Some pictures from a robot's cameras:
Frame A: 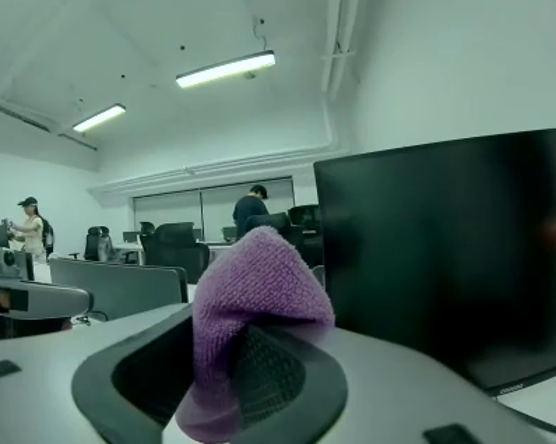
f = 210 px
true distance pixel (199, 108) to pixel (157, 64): 1.25 metres
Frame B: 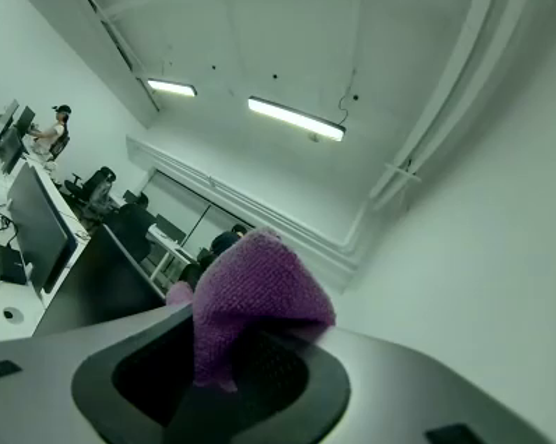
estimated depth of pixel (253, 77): 2.69 metres
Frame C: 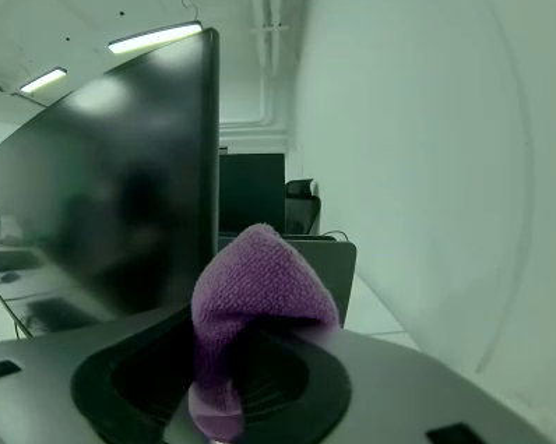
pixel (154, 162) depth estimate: 0.10 metres
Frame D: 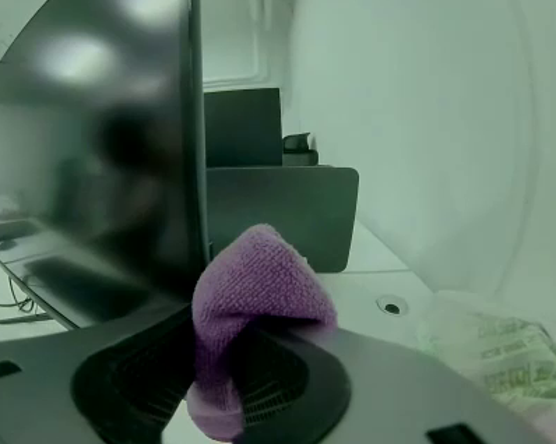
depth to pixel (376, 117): 0.83 metres
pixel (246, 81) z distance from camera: 2.63 metres
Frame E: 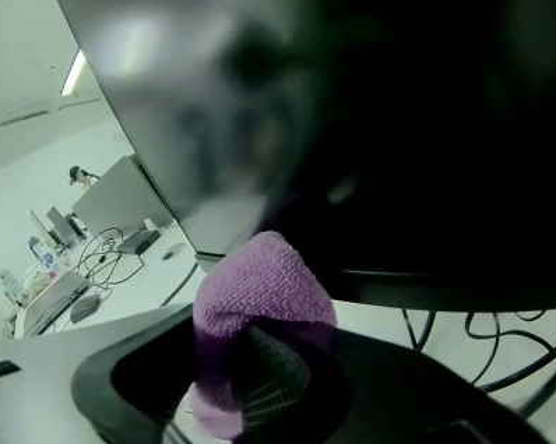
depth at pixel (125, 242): 0.62 metres
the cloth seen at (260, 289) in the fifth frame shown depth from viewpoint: 0.07 metres
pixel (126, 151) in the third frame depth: 0.10 metres
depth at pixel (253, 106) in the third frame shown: 3.10 metres
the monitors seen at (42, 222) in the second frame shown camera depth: 0.46 metres
